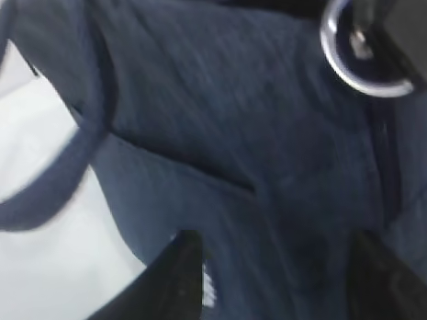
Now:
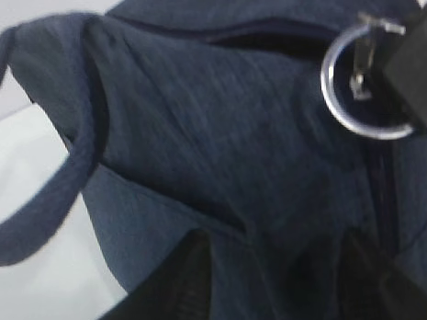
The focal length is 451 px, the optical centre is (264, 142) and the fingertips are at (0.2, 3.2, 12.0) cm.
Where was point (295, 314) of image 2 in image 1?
[304, 271]
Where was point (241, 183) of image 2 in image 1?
[248, 143]
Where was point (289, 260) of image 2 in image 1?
[301, 223]
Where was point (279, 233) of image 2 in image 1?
[288, 191]
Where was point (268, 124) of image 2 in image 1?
[272, 84]
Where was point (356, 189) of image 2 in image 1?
[360, 152]
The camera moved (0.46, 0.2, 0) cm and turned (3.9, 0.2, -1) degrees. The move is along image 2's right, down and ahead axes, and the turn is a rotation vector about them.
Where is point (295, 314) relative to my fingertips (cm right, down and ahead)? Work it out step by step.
In image 1: (304, 271)
Lens distortion: small
Without the rotation = (304, 271) rotated by (-3.9, -0.2, 1) degrees = (301, 306)
Disparity in y = 306 - 314 = -8 px, too small to triangulate
Depth ≈ 12.9 cm
Right of the camera = (x - centre x) × depth / focal length = (295 - 264) × 12.9 / 451 = 0.9 cm
Down from the camera = (y - centre y) × depth / focal length = (314 - 142) × 12.9 / 451 = 4.9 cm
From the fingertips = (right, down, depth) - fingertips = (0.9, 4.9, 12.9) - (0.2, 3.2, 12.0) = (0.7, 1.7, 0.9) cm
Between the fingers? no
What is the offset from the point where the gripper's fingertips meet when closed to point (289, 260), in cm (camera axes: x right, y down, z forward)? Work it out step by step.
In image 1: (301, 223)
Lens distortion: small
Without the rotation = (301, 223) rotated by (-3.9, -0.2, 1) degrees = (298, 256)
Disparity in x = 298 - 289 = 9 px, too small to triangulate
Depth ≈ 12.5 cm
Right of the camera = (x - centre x) × depth / focal length = (289 - 264) × 12.5 / 451 = 0.7 cm
Down from the camera = (y - centre y) × depth / focal length = (260 - 142) × 12.5 / 451 = 3.3 cm
From the fingertips = (right, down, depth) - fingertips = (0.7, 3.3, 12.5) - (0.2, 3.2, 12.0) = (0.5, 0.1, 0.5) cm
Between the fingers? yes
